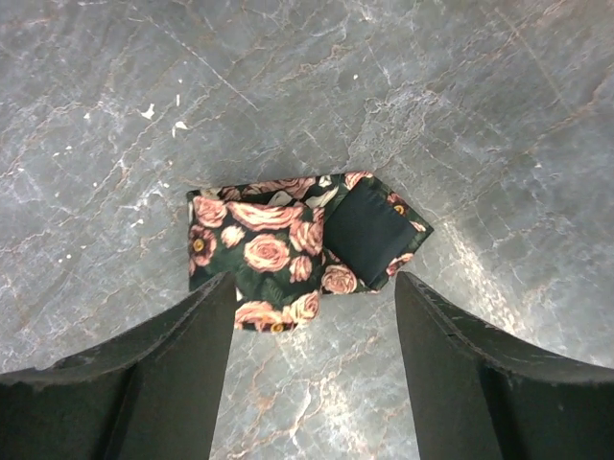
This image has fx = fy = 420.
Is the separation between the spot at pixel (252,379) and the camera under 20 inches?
Yep.

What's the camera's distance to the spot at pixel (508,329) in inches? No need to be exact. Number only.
10

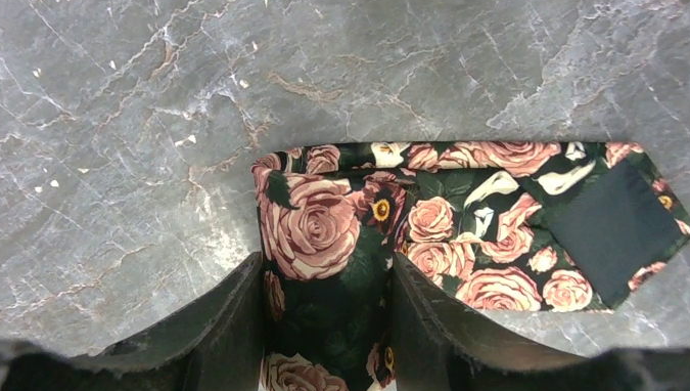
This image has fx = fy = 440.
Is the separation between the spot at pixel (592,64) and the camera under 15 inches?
Yep.

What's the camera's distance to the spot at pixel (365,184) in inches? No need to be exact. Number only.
5

